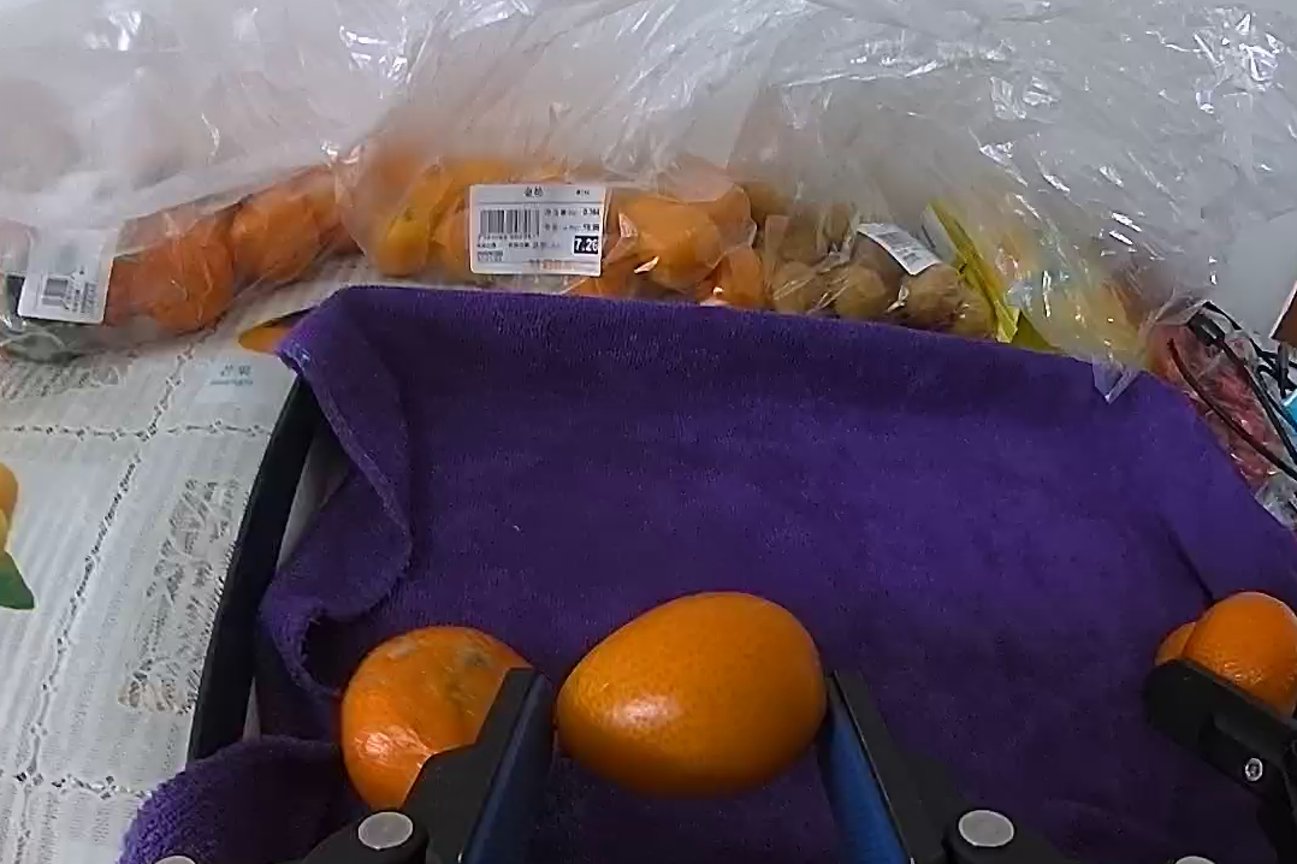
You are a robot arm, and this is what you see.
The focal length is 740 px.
Q: closest to cam between the purple towel at [979, 536] and the oval orange at [705, 693]?
A. the purple towel
B. the oval orange
A: B
Q: Give your best guess for how wide the oval orange at [705, 693] is.
A. 2.3 centimetres
B. 1.3 centimetres
C. 3.9 centimetres
A: C
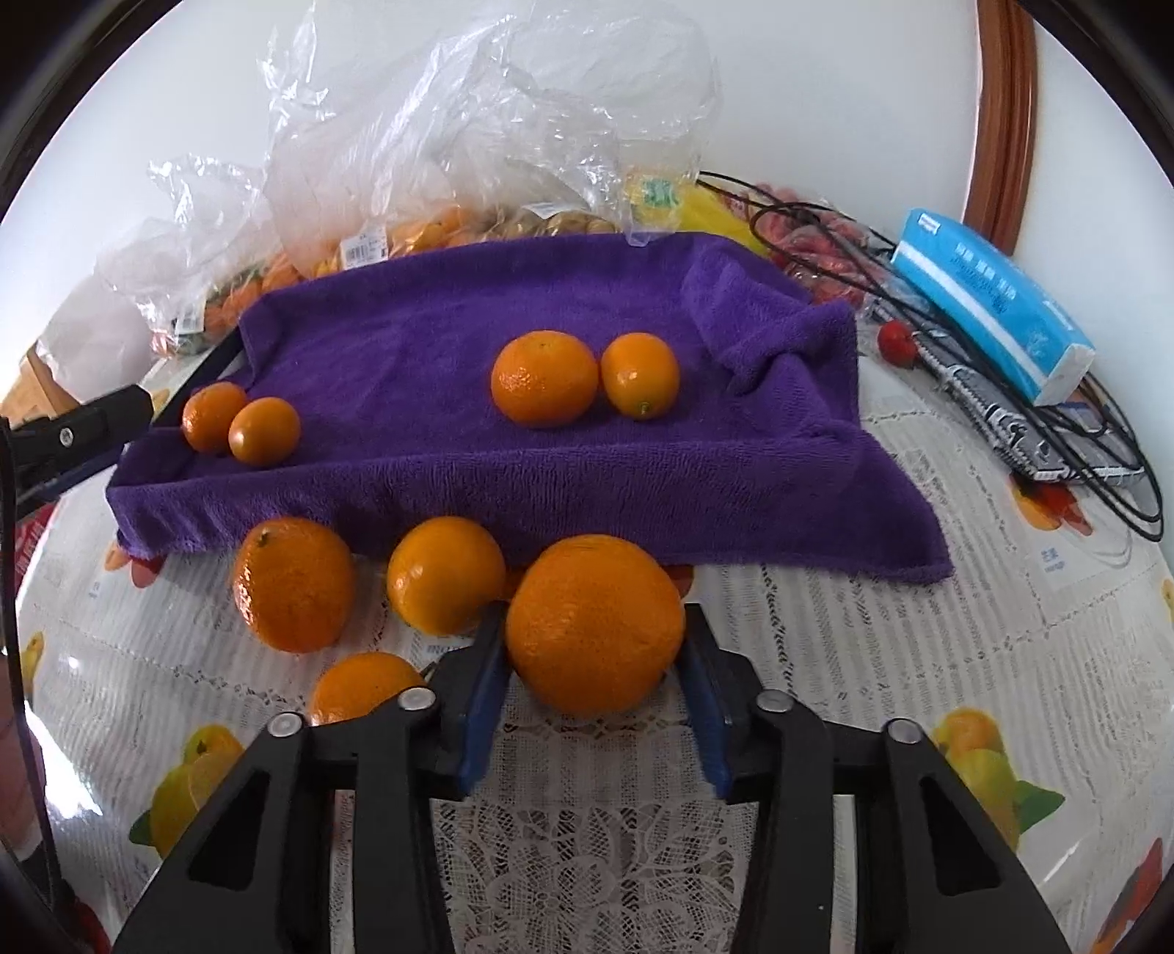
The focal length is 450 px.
Q: closest to cam between the orange at [596, 617] and the purple towel at [760, 468]?
A. the orange
B. the purple towel
A: A
Q: Give your best guess for how wide the orange at [596, 617] is.
A. 3.7 centimetres
B. 2.5 centimetres
C. 5.5 centimetres
D. 8.2 centimetres
A: A
